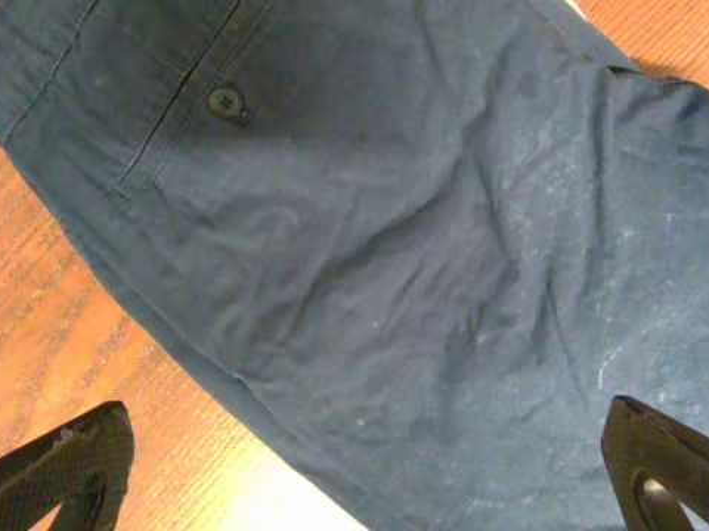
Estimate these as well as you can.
viewer distance to the point at <628, 366> - 25.3 centimeters
the point at <353, 282> camera range - 24.9 centimeters
the point at <219, 30> depth value - 23.1 centimeters
range to the point at <411, 441> - 25.6 centimeters
estimated depth of the point at <76, 47> - 23.1 centimeters
